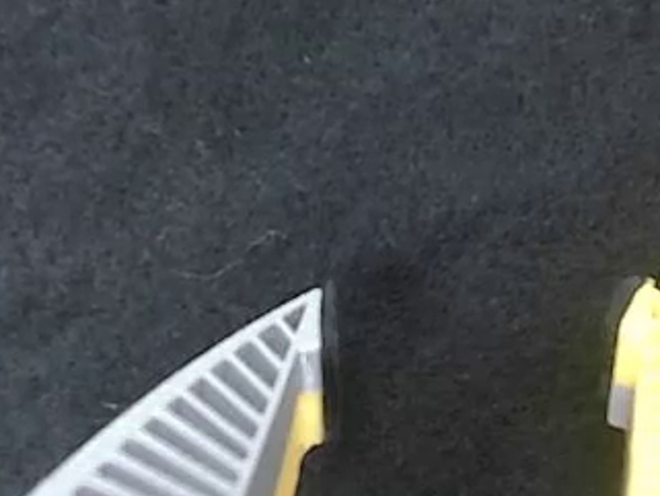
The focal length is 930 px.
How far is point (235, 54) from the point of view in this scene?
0.416 feet

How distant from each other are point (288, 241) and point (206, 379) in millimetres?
30

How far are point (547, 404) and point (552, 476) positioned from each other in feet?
0.034

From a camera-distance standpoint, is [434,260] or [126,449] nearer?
[126,449]

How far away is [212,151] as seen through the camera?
0.422ft

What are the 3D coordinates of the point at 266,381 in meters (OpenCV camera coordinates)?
(-0.007, 0.015, 0.107)

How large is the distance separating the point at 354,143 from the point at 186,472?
2.11 inches

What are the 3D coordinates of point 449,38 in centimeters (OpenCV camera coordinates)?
(1.6, -2.9, 12.6)

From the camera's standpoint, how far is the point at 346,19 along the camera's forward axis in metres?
0.126

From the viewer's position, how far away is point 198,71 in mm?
127

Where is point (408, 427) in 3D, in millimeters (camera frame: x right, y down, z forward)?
(11, 25, 134)

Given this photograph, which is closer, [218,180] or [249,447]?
[249,447]

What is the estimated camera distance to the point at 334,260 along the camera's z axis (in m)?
0.131

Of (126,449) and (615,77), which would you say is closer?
(126,449)

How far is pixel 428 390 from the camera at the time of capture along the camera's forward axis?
0.133 m

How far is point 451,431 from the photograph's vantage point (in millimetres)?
134

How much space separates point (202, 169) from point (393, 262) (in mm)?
29

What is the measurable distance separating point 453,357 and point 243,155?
41mm

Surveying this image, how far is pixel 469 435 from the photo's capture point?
134mm

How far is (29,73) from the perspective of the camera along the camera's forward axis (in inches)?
5.01
